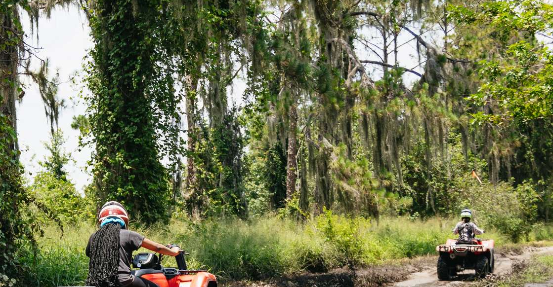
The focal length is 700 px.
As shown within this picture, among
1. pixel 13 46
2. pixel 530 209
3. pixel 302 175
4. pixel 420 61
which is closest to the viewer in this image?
pixel 13 46

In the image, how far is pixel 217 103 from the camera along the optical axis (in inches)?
702

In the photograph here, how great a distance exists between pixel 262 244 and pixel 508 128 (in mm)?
28431

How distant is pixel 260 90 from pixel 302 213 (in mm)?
5617

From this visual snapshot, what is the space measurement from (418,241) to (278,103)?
37.2ft

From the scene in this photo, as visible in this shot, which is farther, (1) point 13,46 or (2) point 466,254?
(2) point 466,254

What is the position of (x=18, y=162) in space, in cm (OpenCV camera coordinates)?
(-390, 29, 1030)

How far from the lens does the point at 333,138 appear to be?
25.1 metres

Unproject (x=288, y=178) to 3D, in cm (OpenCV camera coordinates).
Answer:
(47, 143, 2861)

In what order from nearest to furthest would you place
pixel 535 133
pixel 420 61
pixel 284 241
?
pixel 284 241 → pixel 420 61 → pixel 535 133

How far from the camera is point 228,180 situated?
33568 mm

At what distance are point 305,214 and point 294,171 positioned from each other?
7.27m

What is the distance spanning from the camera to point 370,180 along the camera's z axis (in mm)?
23343

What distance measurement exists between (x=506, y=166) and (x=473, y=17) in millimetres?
33415

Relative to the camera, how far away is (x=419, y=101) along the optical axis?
25.6 meters

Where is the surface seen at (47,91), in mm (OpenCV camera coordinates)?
(-5086, -1158, 15243)

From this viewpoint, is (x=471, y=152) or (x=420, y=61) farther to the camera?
(x=471, y=152)

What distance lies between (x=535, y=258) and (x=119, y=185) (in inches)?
598

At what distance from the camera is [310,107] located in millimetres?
20575

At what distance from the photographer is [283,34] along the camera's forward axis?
1717 centimetres

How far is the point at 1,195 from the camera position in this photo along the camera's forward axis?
9687 mm

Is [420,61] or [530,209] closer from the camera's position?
[420,61]

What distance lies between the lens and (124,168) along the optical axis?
16.8 m
